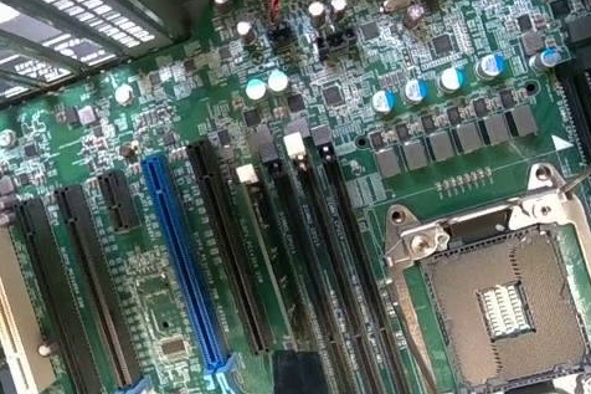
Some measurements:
> With the gripper opened to 30 millimetres, will the bare processor socket at (x=500, y=306) fit between the fingers?
No.
> Compute the depth of the bare processor socket at (x=500, y=306) in camera coordinates.
191 millimetres.
